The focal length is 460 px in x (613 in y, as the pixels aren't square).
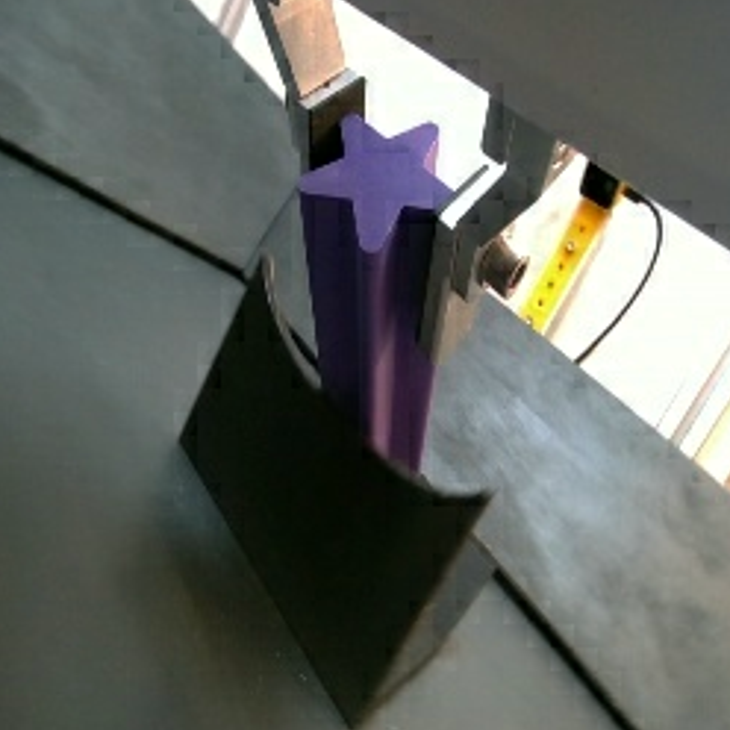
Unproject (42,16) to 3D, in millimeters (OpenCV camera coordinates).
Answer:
(-250, -203, 348)

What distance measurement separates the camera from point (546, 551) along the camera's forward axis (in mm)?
357

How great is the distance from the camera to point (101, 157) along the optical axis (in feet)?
1.250

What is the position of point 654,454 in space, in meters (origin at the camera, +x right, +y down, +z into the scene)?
(0.257, 0.060, 0.411)

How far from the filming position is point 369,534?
15.7cm

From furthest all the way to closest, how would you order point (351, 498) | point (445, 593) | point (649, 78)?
1. point (445, 593)
2. point (351, 498)
3. point (649, 78)

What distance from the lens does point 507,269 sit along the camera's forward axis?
105 millimetres

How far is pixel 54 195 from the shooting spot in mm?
331

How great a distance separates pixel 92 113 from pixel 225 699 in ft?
1.272

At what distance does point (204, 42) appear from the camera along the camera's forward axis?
49.3 cm

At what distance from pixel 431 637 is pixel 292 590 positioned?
0.253ft

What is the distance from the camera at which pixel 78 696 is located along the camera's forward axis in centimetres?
10.3

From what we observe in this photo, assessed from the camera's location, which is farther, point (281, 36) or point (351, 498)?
point (351, 498)

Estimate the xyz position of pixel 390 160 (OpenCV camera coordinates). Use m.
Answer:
(0.007, -0.042, 0.126)

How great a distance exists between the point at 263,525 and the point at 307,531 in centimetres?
2.1

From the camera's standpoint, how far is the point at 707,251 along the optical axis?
516 mm

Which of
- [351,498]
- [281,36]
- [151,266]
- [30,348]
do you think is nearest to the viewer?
[281,36]

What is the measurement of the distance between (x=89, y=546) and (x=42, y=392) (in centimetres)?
6.2

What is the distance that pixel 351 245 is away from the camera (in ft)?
0.404

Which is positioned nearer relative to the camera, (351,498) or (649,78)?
(649,78)

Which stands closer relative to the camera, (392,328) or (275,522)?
(392,328)

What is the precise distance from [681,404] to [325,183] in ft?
1.630

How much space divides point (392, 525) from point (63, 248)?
0.806ft
